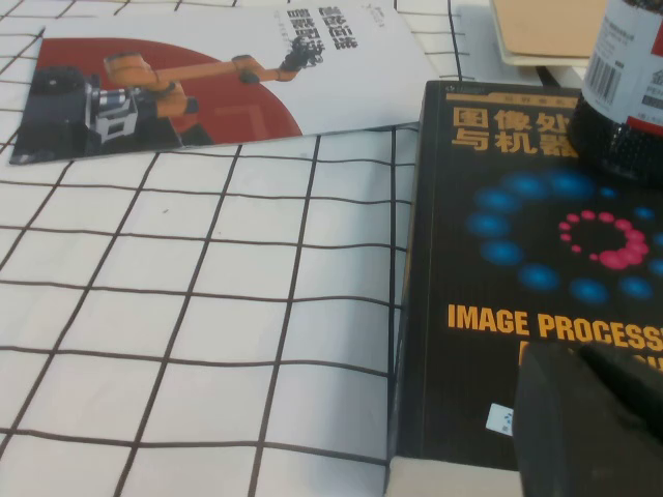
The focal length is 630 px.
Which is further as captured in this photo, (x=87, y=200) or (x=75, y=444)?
(x=87, y=200)

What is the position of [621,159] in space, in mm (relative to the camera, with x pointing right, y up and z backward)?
(141, 46, -301)

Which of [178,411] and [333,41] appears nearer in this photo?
[178,411]

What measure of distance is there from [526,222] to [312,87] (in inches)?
8.41

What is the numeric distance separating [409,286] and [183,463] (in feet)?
0.371

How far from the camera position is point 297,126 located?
0.406m

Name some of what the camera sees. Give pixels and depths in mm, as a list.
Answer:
- black book [455,395]: 221 mm

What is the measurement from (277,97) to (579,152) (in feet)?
0.672

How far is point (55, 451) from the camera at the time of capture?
0.244 meters

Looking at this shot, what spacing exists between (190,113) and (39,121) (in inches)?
3.72

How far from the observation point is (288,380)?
0.268m

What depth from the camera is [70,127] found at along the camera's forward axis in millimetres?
401

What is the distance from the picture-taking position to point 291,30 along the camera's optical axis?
0.510 m

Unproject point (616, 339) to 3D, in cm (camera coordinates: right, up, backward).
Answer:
(10.9, -3.1, -23.7)

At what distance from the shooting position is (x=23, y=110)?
0.416m

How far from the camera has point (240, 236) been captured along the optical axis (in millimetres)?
331

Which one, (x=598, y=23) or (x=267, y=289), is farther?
(x=598, y=23)

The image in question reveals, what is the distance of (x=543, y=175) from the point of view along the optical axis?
1.031 ft
